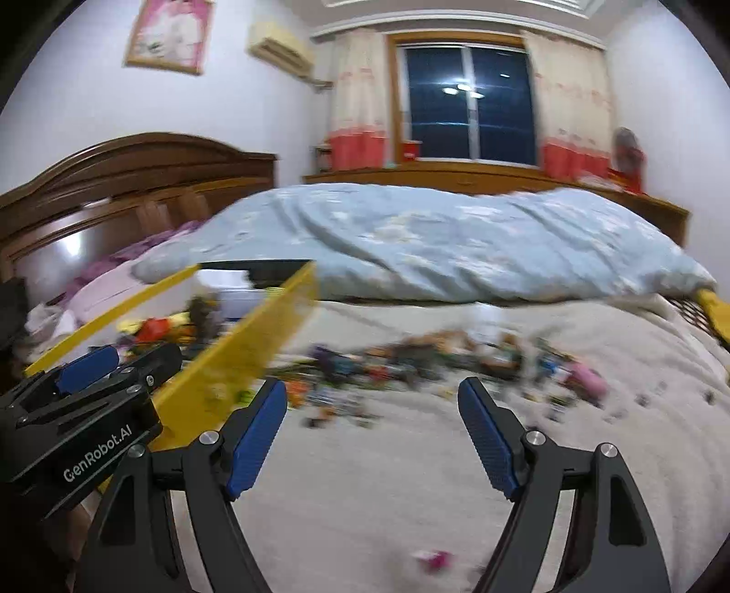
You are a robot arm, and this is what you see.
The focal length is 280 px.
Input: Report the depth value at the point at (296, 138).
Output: 2.11 metres
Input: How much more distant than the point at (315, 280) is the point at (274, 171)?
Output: 1.32 metres
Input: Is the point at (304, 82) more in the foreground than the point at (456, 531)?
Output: No
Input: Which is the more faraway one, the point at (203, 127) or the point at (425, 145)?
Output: The point at (425, 145)
